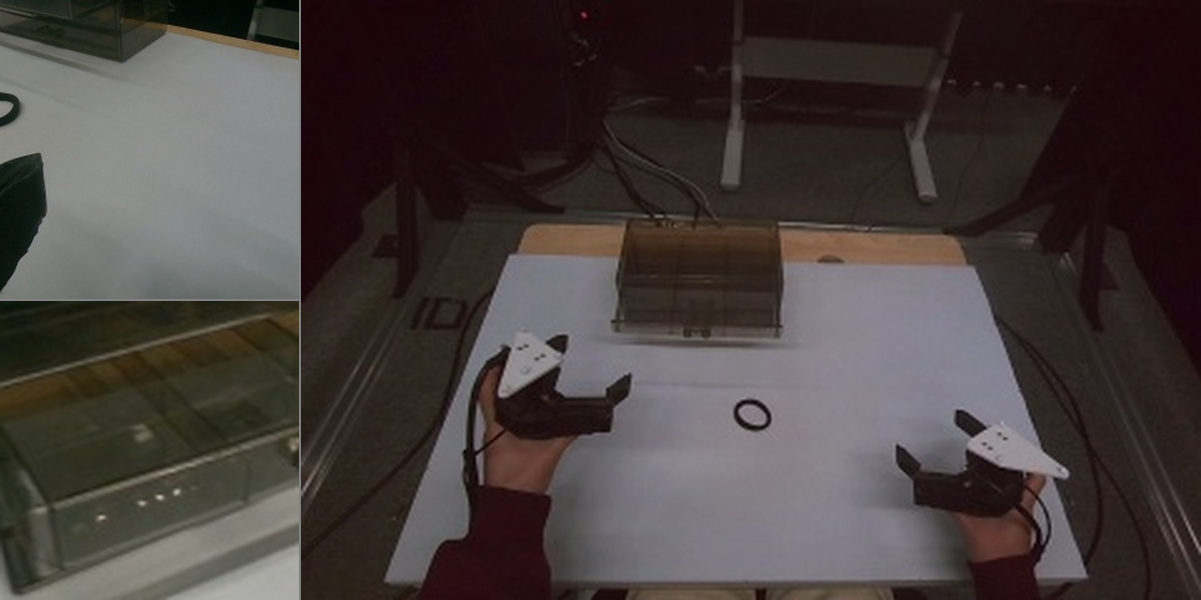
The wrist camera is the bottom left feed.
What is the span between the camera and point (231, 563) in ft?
0.995

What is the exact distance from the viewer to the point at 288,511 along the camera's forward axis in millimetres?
333

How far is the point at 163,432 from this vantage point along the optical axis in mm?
272

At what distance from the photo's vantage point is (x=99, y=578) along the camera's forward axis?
0.985ft

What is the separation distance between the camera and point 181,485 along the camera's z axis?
211 millimetres

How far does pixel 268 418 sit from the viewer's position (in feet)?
0.939

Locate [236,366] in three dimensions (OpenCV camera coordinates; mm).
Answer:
(40, -38, 291)

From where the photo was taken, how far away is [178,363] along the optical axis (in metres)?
0.273

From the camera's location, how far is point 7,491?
247 millimetres

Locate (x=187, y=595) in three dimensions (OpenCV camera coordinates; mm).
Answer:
(18, 68, 288)

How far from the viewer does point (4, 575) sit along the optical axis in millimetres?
300

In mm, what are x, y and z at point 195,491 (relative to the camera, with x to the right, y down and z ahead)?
(16, 14, 216)
